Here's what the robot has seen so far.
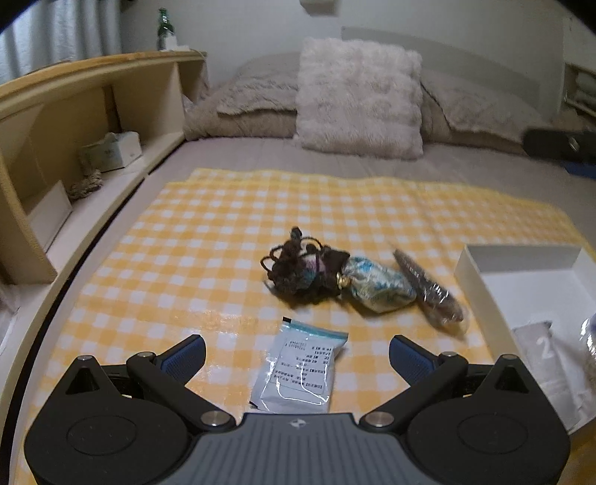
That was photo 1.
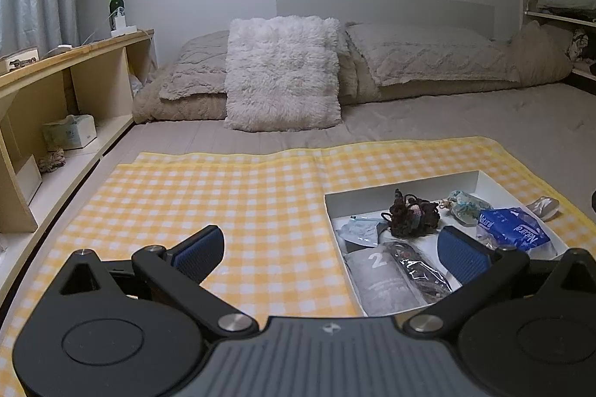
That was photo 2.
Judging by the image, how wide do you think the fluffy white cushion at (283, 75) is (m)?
around 0.348 meters
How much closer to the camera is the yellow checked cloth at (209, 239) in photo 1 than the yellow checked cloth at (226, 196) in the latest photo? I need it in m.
0.240 meters
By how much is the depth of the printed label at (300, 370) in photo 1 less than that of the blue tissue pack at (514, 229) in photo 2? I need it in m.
0.162 meters
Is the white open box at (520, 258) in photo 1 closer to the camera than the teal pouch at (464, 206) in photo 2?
yes
